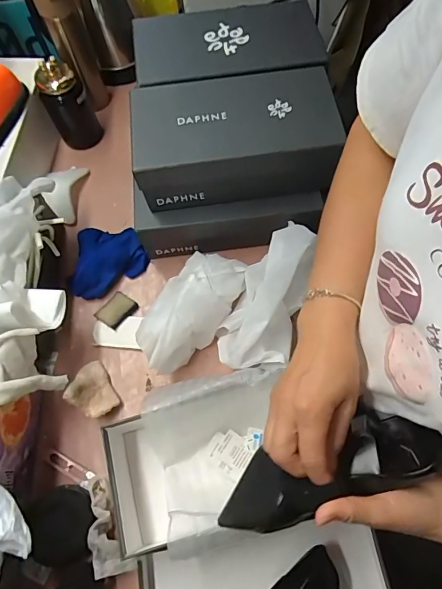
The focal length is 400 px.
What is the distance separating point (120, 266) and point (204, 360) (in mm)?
217

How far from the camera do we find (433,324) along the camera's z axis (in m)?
0.25

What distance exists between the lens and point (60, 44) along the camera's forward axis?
79.7cm

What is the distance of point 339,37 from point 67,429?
3.048 feet

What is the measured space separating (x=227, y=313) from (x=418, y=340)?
0.40 m

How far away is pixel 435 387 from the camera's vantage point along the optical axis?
257 millimetres

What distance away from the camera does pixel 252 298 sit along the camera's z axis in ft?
2.13

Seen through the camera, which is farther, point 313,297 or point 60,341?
point 60,341

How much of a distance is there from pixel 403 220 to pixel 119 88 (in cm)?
83.2

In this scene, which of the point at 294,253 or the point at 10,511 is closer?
the point at 10,511

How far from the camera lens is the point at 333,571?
470 mm

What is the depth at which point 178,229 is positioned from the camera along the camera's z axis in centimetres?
64.9

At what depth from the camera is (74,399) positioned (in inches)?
22.98

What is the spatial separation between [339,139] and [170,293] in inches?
13.03

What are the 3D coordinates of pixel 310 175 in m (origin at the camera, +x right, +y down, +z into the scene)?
(0.133, -0.176, 0.594)

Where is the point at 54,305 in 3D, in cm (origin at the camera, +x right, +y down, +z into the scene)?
(-22.7, 1.7, 57.4)

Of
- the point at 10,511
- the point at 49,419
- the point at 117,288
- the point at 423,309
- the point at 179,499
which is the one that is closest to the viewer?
the point at 423,309

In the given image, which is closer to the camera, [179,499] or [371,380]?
[371,380]

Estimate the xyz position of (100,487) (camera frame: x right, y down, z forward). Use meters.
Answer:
(-0.162, 0.262, 0.552)

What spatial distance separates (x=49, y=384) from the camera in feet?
1.75

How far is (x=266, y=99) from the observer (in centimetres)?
59.3

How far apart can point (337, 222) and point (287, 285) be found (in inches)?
7.61

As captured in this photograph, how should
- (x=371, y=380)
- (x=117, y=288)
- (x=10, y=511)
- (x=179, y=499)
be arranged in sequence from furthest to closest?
(x=117, y=288), (x=179, y=499), (x=10, y=511), (x=371, y=380)
